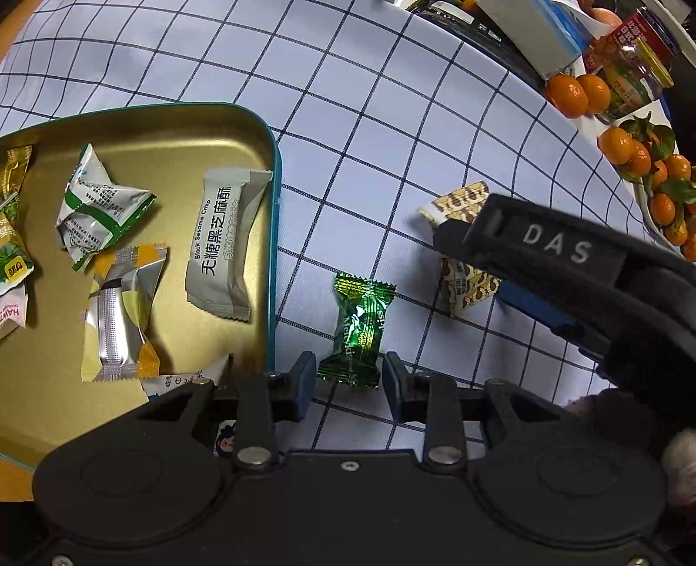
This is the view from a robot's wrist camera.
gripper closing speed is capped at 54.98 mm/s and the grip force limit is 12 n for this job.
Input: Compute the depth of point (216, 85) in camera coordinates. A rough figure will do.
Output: 18 centimeters
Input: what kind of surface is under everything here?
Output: it's a table covered with a white cloth that has a dark grid pattern.
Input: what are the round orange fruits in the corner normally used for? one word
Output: eating
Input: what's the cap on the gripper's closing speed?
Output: 54.98 mm/s
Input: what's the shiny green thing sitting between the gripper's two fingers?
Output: a foil-wrapped candy
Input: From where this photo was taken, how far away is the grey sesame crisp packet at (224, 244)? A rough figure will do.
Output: 15 centimeters
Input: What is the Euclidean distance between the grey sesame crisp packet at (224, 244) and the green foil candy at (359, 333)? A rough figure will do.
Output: 8 centimeters
